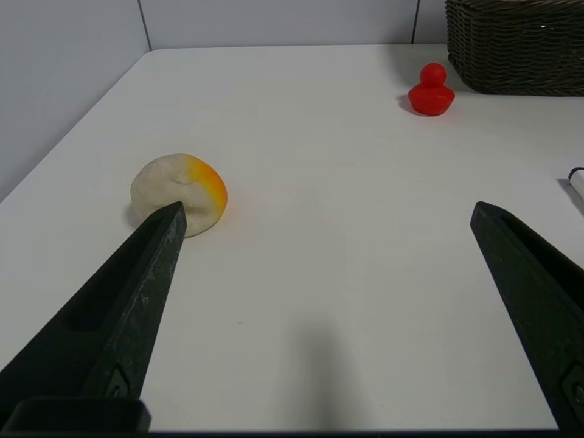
Depth reading at the spot at <271, 346>?
Answer:
about 21.7 cm
So how far away from us is the spot at <212, 19> in this picture?
Answer:
about 59.3 cm
Looking at this photo, what's the depth of the spot at <294, 344>?
Answer:
about 21.8 cm
